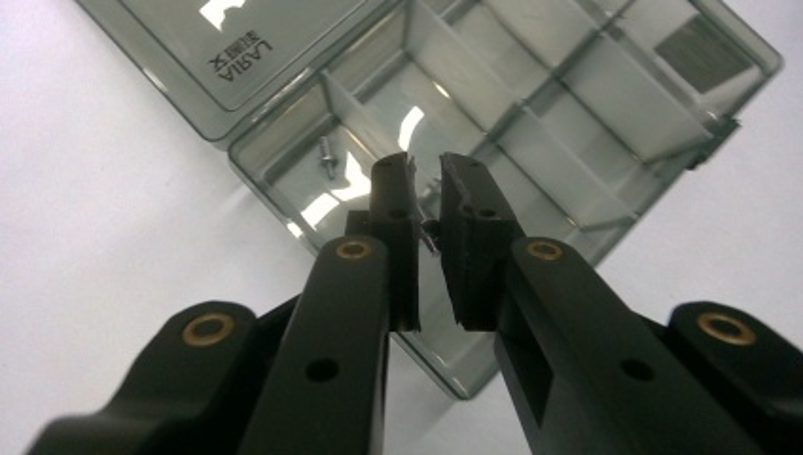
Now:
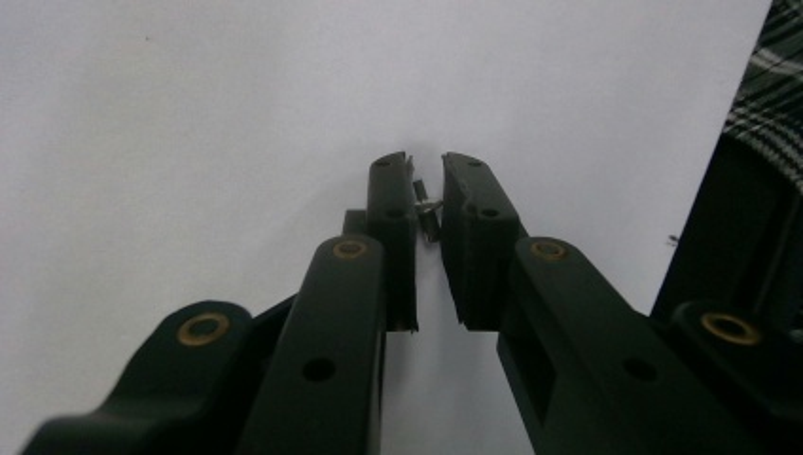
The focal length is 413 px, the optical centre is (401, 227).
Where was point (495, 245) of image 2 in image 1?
on the gripper
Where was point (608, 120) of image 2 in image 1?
out of view
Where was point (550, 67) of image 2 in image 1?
out of view
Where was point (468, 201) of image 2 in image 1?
on the gripper
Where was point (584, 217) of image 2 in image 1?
out of view
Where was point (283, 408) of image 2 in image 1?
on the gripper
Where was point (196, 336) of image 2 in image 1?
on the gripper
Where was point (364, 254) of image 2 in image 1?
on the gripper
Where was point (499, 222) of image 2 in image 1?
on the gripper
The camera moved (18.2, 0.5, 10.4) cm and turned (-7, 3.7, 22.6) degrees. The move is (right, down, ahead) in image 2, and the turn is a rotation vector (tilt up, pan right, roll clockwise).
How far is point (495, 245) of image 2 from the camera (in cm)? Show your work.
In image 1: it moves with the camera, so can't triangulate
Depth ≈ 8.4 cm
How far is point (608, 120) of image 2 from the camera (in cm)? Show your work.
In image 1: out of view, so can't triangulate
Depth ≈ 12.0 cm
